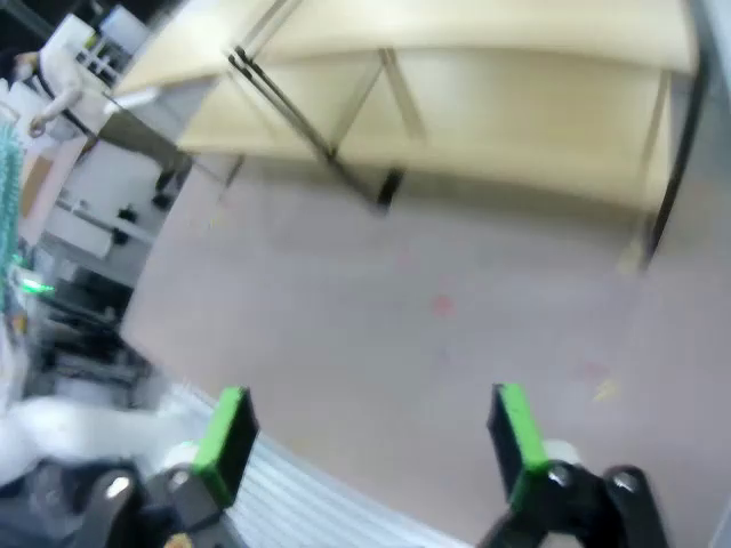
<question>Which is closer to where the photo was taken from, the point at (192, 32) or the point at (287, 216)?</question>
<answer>point at (192, 32)</answer>
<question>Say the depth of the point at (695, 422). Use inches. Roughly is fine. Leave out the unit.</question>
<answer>14</answer>
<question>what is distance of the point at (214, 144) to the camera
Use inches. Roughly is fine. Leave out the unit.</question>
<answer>26</answer>
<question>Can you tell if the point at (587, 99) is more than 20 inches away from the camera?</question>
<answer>No.</answer>
